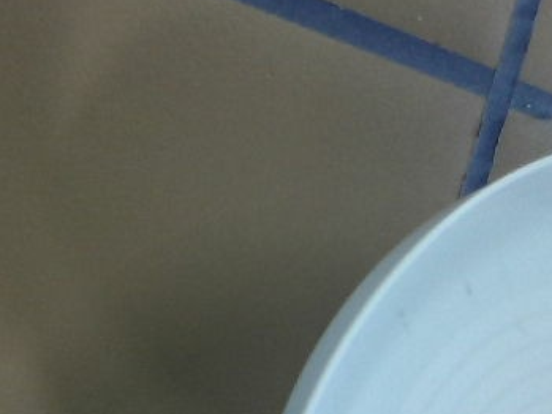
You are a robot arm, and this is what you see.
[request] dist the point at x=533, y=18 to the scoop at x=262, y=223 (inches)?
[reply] Not found
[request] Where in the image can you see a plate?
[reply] x=517, y=403
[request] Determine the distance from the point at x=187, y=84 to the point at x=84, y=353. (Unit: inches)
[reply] Approximately 3.2 inches
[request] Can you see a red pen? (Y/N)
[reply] N
